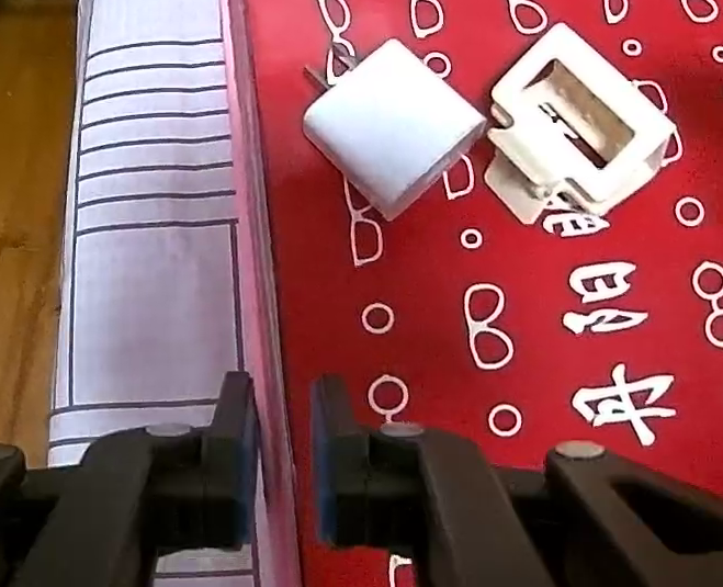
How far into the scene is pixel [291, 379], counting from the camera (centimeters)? 24.4 cm
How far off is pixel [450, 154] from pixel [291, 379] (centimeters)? 8.4 cm
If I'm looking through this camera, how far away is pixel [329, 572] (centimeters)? 21.5 cm
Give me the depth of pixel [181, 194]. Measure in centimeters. 27.5 cm
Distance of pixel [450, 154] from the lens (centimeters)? 25.2 cm
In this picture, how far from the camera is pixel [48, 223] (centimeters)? 96.8 cm
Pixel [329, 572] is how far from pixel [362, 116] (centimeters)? 13.6 cm
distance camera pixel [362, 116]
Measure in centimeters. 25.1 cm
